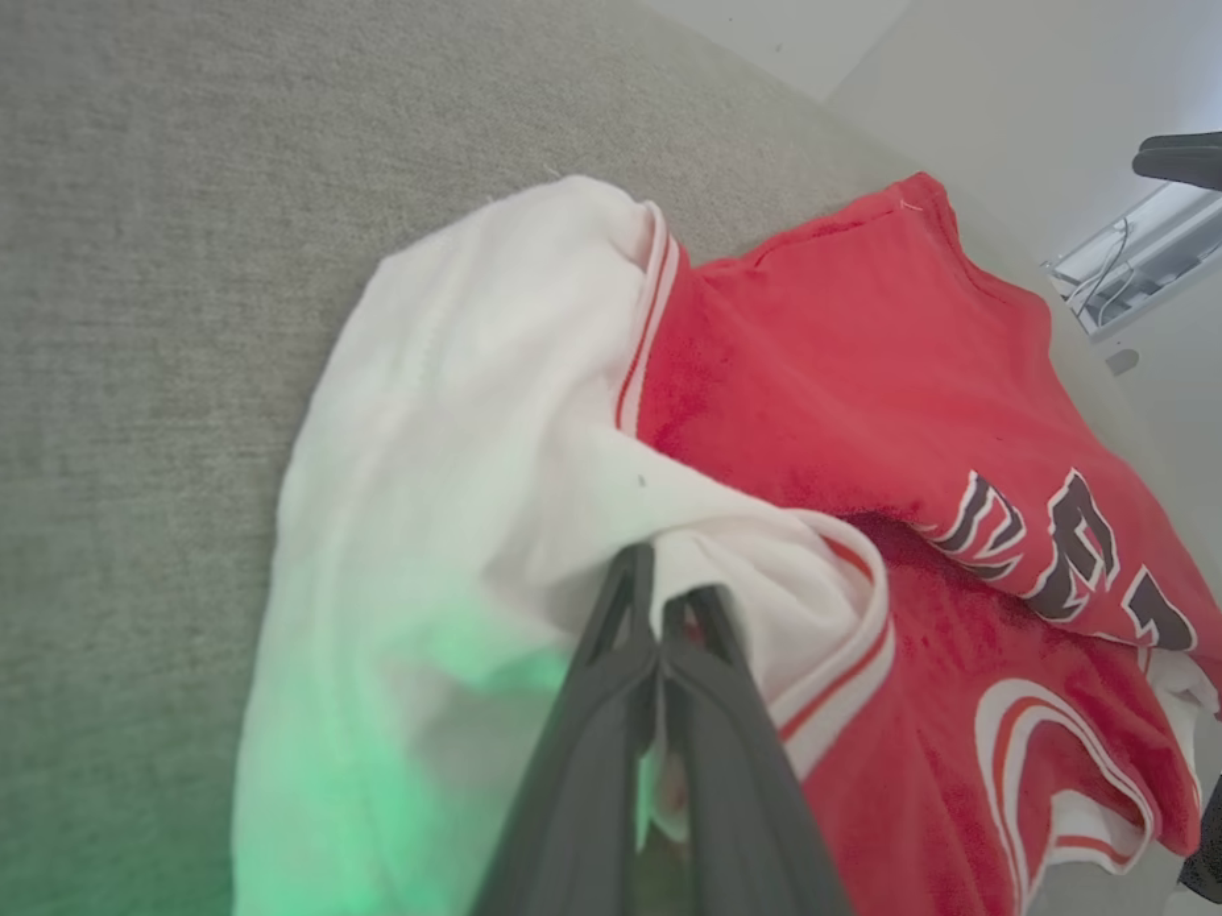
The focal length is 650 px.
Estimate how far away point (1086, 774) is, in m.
0.208
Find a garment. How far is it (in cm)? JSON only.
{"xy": [848, 384], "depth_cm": 21.2}
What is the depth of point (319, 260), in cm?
13.3
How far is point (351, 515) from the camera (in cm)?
10.2
